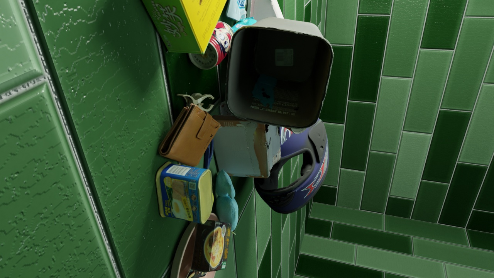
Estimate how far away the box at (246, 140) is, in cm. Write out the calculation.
Edge pixels: (226, 102), (226, 172)
Physical size: about 16.8 cm
Apparent size = 172 - 102 = 70 px
Focal length: about 350 px
Depth = focal length * physical size / apparent size = 350 * 16.8 / 70 = 84.0 cm
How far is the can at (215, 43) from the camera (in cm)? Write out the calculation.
Edge pixels: (231, 27), (195, 66)
Physical size: about 10.1 cm
Apparent size = sqrt((231 - 195)^2 + (66 - 27)^2) = 53 px
Depth = focal length * physical size / apparent size = 350 * 10.1 / 53 = 66.7 cm
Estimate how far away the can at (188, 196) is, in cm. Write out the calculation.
Edge pixels: (185, 165), (185, 220)
Physical size: about 9.8 cm
Apparent size = 220 - 165 = 55 px
Depth = focal length * physical size / apparent size = 350 * 9.8 / 55 = 62.4 cm
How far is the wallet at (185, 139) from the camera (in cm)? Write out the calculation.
Edge pixels: (204, 111), (175, 161)
Physical size: about 10.8 cm
Apparent size = sqrt((204 - 175)^2 + (161 - 111)^2) = 58 px
Depth = focal length * physical size / apparent size = 350 * 10.8 / 58 = 65.2 cm
